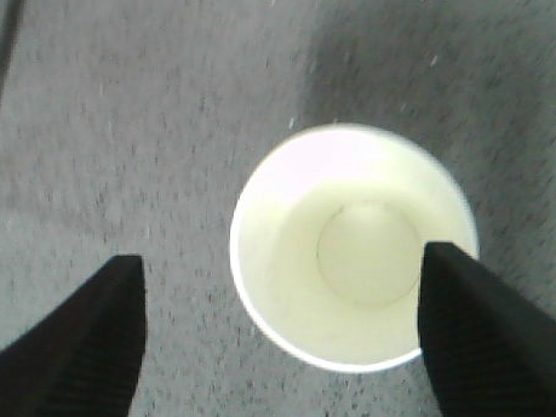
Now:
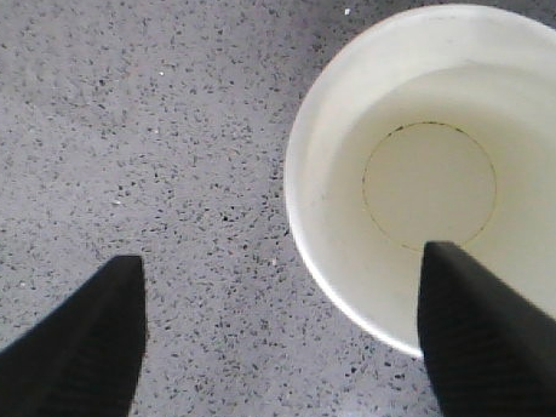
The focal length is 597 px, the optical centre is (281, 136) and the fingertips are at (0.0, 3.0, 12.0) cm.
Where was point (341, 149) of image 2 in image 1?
[283, 230]
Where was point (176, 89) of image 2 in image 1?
[161, 196]
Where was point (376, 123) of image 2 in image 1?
[316, 206]
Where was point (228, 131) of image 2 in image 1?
[206, 226]
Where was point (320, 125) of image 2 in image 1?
[257, 215]
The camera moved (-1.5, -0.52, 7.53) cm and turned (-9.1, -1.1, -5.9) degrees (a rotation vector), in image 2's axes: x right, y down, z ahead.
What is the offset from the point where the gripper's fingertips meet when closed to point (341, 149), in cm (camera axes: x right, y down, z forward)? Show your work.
Match in image 1: (283, 230)
Lens distortion: small
With the camera's turn undone = (283, 230) rotated by (9.1, 1.1, 5.9) degrees = (290, 135)
Disparity in x = 290 - 341 = -51 px
Pixels from centre = 290 - 281 = 9 px
Depth = (focal length * move right - pixels from centre * move ahead) / disparity = (597 * (-1.5) - 9 * 7.53) / (-51) = (-895.5 - 67.77) / (-51) = -963.27 / (-51) = 18.9 cm
Right of the camera = (x - centre x) * depth / focal length = (341 - 281) * 18.9 / 597 = 1.9 cm
Down from the camera = (y - centre y) * depth / focal length = (149 - 136) * 18.9 / 597 = 0.4 cm
Offset = (right, down, depth) - fingertips = (1.9, 0.4, 18.9) - (0.0, 3.0, 12.0) = (1.9, -2.6, 6.9) cm
Between the fingers? no
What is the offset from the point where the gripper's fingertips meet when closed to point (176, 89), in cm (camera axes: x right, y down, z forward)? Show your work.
Match in image 1: (161, 196)
Lens distortion: small
With the camera's turn undone = (161, 196) rotated by (9.1, 1.1, 5.9) degrees = (172, 89)
Disparity in x = 172 - 176 = -4 px, too small to triangulate
Depth: about 30.0 cm
Right of the camera = (x - centre x) * depth / focal length = (176 - 281) * 30.0 / 597 = -5.3 cm
Down from the camera = (y - centre y) * depth / focal length = (89 - 136) * 30.0 / 597 = -2.4 cm
Offset = (right, down, depth) - fingertips = (-5.3, -2.4, 30.0) - (0.0, 3.0, 12.0) = (-5.3, -5.4, 18.0) cm
Between the fingers? no
